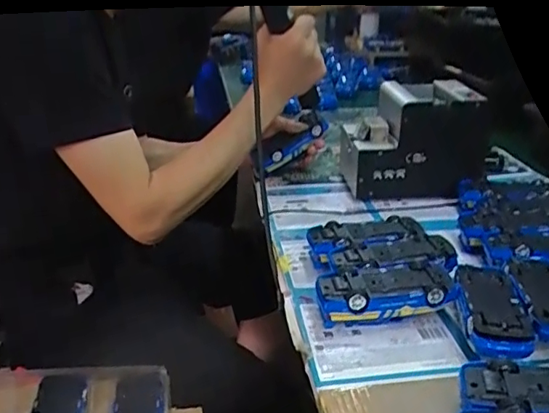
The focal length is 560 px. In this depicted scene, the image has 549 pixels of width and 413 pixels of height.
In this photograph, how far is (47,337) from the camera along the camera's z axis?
833 mm

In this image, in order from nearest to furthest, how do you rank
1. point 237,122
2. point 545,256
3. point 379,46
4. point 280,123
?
point 545,256 → point 237,122 → point 280,123 → point 379,46

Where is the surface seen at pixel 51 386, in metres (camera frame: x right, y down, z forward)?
(-0.246, 0.198, 0.619)

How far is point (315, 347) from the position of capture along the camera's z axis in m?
0.516

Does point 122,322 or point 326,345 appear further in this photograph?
point 122,322

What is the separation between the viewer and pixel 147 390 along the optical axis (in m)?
0.627

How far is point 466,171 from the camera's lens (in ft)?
2.693

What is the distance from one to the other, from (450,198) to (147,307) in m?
0.487

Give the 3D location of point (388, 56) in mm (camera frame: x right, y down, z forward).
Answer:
(362, -477, 1788)

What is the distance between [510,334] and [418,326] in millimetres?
100

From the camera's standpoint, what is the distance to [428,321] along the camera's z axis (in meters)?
0.553

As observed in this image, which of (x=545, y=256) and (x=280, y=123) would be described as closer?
(x=545, y=256)

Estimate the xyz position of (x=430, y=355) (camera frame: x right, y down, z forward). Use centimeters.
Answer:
(14.2, 13.5, 50.9)

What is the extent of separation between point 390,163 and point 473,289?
31.5 centimetres

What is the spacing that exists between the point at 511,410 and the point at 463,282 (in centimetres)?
16.6

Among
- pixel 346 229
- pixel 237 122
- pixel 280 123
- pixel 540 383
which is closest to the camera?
pixel 540 383

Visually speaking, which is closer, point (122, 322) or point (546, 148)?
point (122, 322)

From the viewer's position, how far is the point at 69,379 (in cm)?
63.2

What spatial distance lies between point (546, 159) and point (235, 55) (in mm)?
1407

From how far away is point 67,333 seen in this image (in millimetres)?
841

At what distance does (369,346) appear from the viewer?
52.0 centimetres

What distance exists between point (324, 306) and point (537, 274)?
0.223 metres

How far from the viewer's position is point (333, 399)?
466 mm
